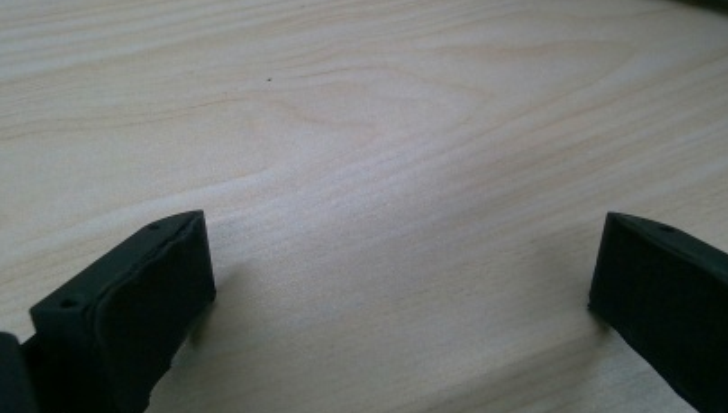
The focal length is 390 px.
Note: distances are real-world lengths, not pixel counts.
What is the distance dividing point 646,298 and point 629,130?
0.068m

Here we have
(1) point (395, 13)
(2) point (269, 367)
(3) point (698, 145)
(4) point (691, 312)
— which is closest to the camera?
(4) point (691, 312)

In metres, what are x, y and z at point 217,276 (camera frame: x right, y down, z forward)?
(-0.037, 0.018, 0.099)

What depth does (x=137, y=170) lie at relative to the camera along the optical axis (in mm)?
113

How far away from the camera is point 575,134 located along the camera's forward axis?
11.7 cm

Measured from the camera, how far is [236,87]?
0.126 metres

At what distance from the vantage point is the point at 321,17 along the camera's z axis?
0.141 meters

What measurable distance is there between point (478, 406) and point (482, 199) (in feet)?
0.170

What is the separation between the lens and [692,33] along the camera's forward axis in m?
0.136

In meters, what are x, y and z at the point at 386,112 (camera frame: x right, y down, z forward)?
(0.007, -0.029, 0.121)

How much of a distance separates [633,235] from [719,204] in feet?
0.193

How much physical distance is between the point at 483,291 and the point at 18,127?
0.145 metres

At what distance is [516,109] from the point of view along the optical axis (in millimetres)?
122

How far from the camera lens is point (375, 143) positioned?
0.116m

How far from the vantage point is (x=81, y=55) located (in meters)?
0.134

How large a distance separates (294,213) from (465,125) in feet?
0.190

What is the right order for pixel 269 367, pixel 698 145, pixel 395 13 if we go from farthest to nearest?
pixel 395 13 > pixel 698 145 > pixel 269 367

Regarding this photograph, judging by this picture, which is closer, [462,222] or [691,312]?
[691,312]

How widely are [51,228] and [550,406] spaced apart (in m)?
0.132

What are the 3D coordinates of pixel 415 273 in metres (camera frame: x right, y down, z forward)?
(0.013, 0.017, 0.098)

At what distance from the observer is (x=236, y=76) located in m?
0.128

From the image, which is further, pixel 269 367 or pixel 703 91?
pixel 703 91

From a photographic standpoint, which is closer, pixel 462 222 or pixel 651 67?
pixel 462 222
